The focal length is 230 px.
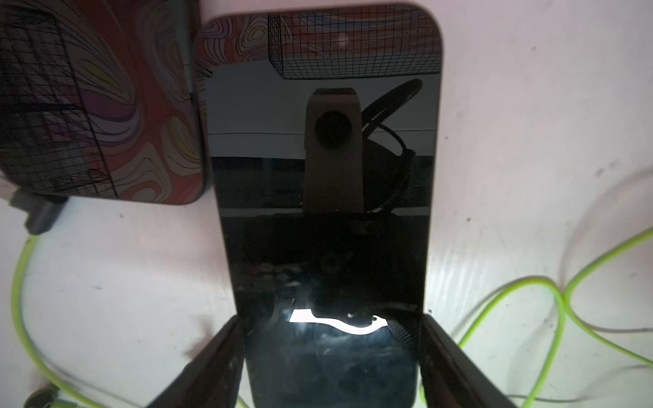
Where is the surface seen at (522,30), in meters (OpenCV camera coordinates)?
(0.063, -0.052, 0.074)

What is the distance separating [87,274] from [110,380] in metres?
0.070

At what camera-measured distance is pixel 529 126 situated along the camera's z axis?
0.281 ft

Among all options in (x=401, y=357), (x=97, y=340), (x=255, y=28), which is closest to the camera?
(x=255, y=28)

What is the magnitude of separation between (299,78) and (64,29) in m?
0.069

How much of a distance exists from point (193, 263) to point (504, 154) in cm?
13.8

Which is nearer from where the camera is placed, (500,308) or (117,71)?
(117,71)

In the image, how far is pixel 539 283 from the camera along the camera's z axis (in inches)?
4.48

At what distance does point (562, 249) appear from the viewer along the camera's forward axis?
0.107 metres

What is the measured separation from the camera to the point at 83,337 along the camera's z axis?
11.7 cm

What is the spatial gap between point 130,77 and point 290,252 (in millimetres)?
73

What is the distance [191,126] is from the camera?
0.255ft

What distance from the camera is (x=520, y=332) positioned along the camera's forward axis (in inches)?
4.99

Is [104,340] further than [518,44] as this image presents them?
Yes

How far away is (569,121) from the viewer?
0.281 feet

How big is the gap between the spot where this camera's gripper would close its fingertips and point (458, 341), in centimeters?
8.3

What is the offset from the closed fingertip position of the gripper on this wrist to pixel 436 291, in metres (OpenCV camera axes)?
(0.054, -0.008, 0.019)

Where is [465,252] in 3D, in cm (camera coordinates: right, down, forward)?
(6.4, 2.3, 10.6)

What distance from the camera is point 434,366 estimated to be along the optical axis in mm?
75

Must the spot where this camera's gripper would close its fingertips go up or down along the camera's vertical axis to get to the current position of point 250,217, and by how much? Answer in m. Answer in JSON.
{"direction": "up", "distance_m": 0.045}

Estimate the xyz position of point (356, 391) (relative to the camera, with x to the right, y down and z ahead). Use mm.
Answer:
(12, 73, 93)

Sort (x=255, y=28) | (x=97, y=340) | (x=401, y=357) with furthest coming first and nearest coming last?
(x=97, y=340) > (x=401, y=357) > (x=255, y=28)

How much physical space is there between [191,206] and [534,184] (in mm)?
142

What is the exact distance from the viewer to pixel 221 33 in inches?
2.66

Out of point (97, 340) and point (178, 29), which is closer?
point (178, 29)

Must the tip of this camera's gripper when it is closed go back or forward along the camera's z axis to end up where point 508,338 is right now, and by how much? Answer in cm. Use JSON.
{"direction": "forward", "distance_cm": 3.3}

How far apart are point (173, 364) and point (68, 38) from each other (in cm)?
14.3
